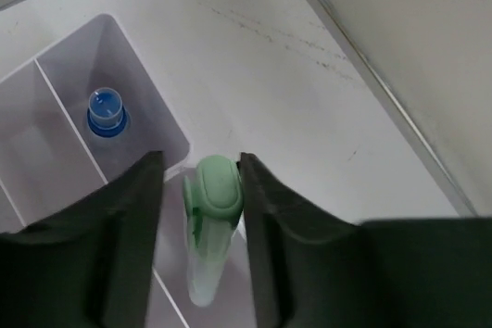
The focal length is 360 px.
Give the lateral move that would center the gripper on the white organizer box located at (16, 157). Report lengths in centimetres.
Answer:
Left: 15.5 cm
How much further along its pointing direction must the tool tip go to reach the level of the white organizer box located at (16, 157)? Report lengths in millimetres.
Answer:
Approximately 79 mm
